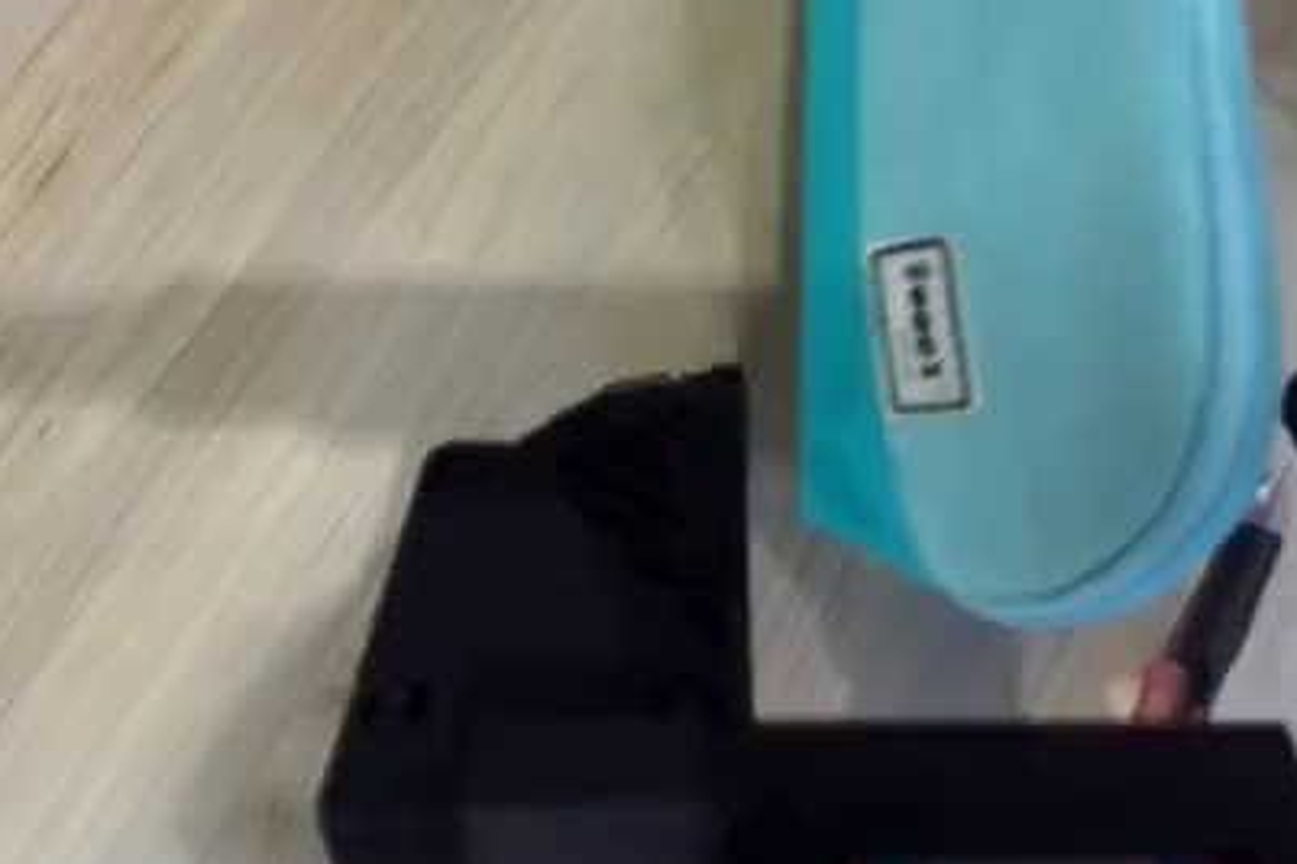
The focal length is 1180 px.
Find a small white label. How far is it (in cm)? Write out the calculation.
Position in the image: (910, 266)
Endpoints: (909, 245), (933, 411)
Apparent size = sqrt((933 - 909)^2 + (411 - 245)^2) = 168 px
Actual size ≈ 3.1 cm
Distance from the camera = focal length * actual size / apparent size = 1180 * 3.1 / 168 = 21.8 cm
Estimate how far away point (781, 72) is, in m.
0.273
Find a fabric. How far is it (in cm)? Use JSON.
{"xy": [1039, 351], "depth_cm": 20.2}
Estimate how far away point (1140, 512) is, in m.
0.194
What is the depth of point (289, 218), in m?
0.242
